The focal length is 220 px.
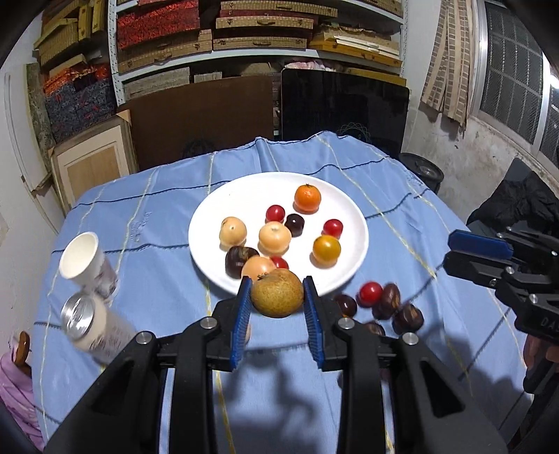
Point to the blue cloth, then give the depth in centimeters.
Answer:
(402, 196), 38.9 centimeters

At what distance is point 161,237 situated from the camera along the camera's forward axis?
0.32m

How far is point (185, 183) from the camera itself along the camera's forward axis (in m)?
0.43

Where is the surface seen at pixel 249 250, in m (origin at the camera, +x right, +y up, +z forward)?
(-0.034, -0.026, 0.269)

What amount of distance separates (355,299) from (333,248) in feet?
0.24

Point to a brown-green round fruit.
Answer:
(277, 293)

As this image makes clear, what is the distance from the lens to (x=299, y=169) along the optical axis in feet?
1.54

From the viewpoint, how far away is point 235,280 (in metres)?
0.26

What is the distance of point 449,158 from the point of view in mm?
1087

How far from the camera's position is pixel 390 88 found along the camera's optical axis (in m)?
1.06

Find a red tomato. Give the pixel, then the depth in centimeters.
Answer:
(371,294), 23.1 centimeters

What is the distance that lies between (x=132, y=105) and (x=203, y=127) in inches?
17.93

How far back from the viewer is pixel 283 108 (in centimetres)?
106.2

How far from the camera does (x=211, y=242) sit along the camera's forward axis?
300 mm

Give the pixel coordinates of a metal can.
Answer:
(87, 323)

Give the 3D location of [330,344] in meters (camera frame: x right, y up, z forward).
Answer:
(0.020, -0.042, 0.069)

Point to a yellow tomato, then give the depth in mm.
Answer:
(326, 250), 261 mm

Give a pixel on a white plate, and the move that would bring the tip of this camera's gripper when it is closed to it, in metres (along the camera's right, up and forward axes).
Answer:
(346, 265), offset (0.092, -0.012, 0.137)

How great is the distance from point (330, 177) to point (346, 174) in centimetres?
5.7

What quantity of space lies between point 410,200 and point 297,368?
0.36 m

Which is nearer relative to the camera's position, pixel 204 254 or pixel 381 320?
pixel 381 320

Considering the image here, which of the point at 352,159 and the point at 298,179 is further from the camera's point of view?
the point at 352,159

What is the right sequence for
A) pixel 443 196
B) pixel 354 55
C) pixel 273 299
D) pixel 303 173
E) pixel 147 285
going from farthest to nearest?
pixel 443 196 → pixel 354 55 → pixel 303 173 → pixel 147 285 → pixel 273 299
